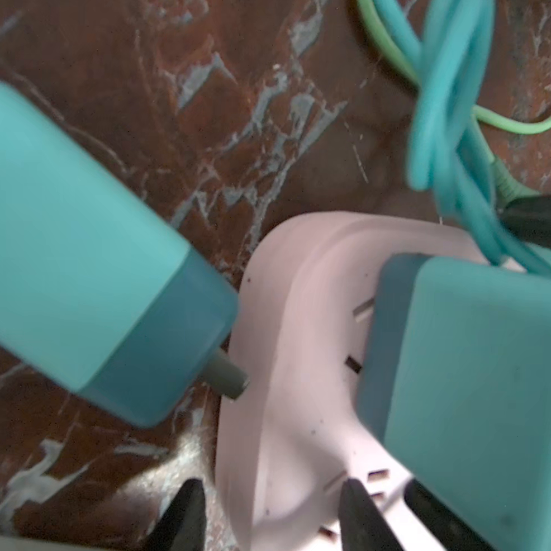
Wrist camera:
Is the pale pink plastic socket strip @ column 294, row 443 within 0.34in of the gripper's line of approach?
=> no
